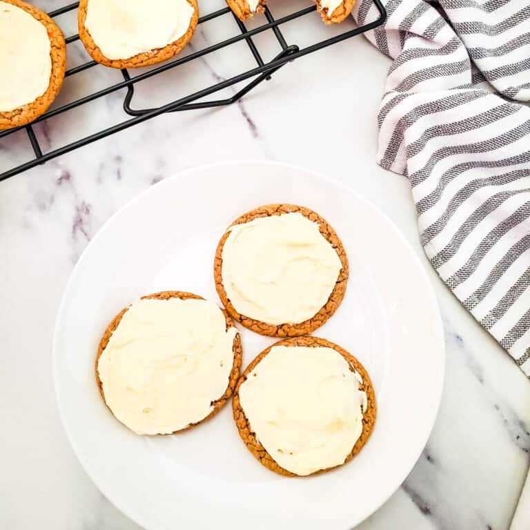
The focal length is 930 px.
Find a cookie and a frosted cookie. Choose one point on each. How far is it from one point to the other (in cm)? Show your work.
Cookie: at (233, 353), depth ~ 49.3 cm
Frosted cookie: at (168, 363), depth ~ 48.1 cm
Gap in the image plane ~ 3.4 cm
Depth gap = 49.3 - 48.1 = 1.2 cm
Total distance = sqrt(gap in the image plane**2 + depth gap**2) = sqrt(3.4**2 + 1.2**2) = 3.6 cm
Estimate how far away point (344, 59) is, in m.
0.548
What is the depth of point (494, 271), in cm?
51.6
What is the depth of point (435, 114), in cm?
51.4
